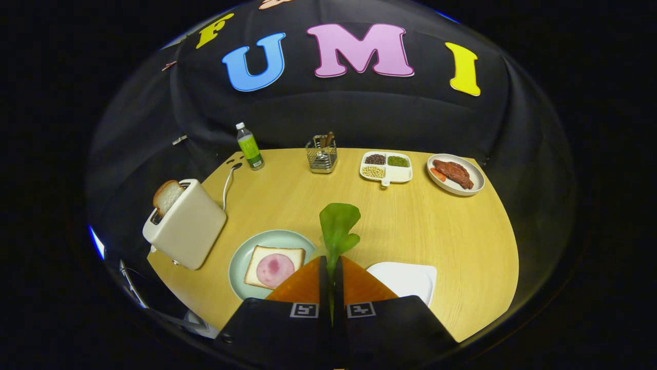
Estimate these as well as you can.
> What is the true 3D distance from the white tray located at column 405, row 279 to the bottle located at column 250, row 147 in inches? Digits only.
25.2
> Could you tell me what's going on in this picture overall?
A gripper is holding a green leaf over a wooden table, seen through a wide fisheye lens. The table has a toaster with bread, a plate with a topped slice of bread, and other dishes of food. Large colorful letters hang on a dark backdrop behind it.
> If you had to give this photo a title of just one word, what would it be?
Sandwich
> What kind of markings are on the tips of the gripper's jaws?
Each jaw has a small square black-and-white tag on it.
> the pale green plate located at column 243, row 257 further than 9 in from cam
Yes
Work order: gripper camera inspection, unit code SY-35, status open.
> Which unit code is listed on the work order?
The unit code listed is SY-35.
> Report the point-to-point distance between the pale green plate located at column 243, row 257 and pixel column 330, row 76. Answer in inches. Digits only.
27.0
> Tell me if pixel column 330, row 76 is beyond 30 in from the camera.
No
